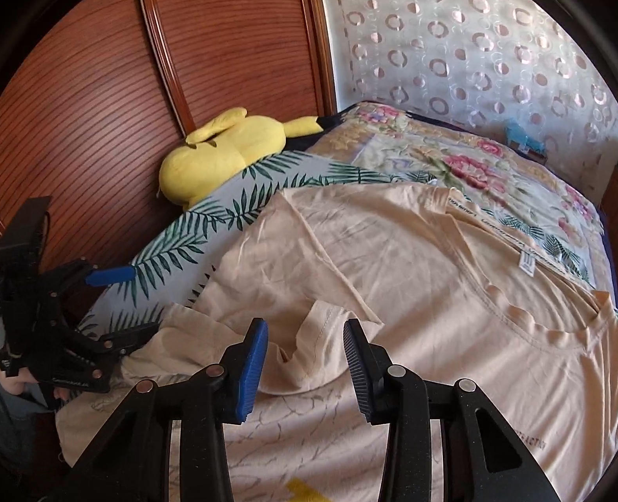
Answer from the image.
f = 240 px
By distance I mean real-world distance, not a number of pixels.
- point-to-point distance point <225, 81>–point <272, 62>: 23.8 cm
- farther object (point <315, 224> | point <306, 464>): point <315, 224>
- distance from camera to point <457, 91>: 121.1 cm
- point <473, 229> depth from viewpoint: 17.5 cm
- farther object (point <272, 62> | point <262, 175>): point <272, 62>
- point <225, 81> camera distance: 64.2 cm
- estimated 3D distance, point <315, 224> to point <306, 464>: 17.8 cm
